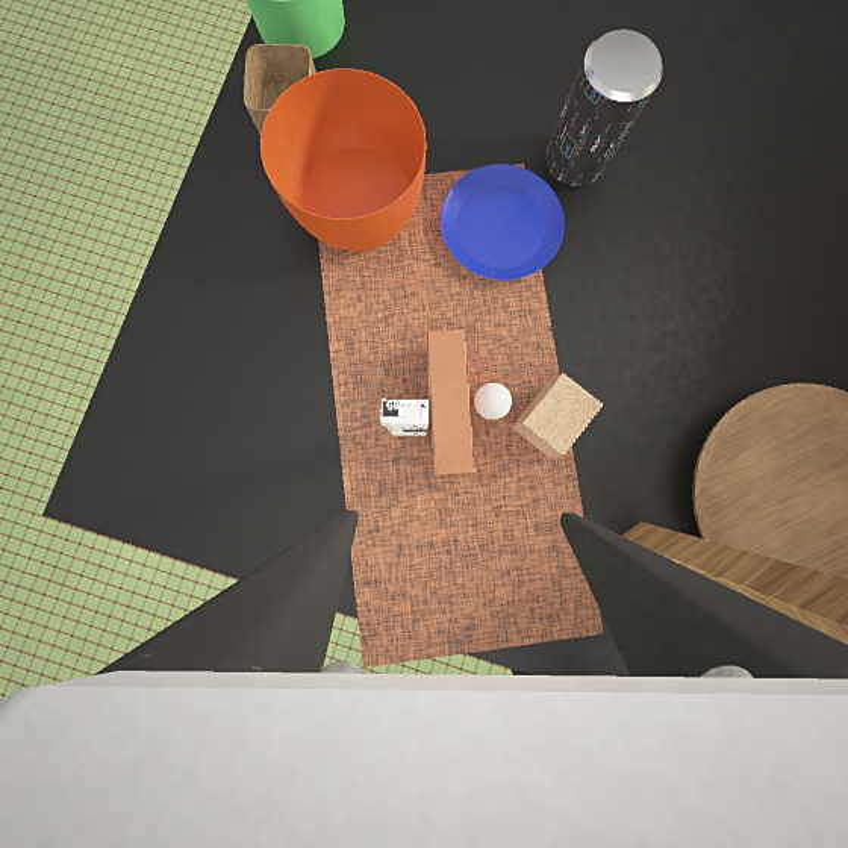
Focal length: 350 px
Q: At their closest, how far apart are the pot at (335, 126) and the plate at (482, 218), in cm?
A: ~3.1 cm
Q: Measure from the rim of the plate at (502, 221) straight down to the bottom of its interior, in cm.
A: ~0.9 cm
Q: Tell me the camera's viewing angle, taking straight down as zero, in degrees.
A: ~6°
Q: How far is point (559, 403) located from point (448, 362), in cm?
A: ~12.0 cm
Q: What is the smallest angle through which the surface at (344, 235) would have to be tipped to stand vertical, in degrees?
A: ~6°
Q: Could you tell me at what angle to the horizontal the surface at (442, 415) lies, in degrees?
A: ~0°
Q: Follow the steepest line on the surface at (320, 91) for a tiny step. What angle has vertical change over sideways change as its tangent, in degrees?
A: ~88°
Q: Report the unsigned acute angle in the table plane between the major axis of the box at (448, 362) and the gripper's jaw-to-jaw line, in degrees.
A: ~86°
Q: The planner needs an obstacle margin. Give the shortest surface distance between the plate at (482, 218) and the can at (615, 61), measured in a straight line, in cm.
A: ~1.9 cm
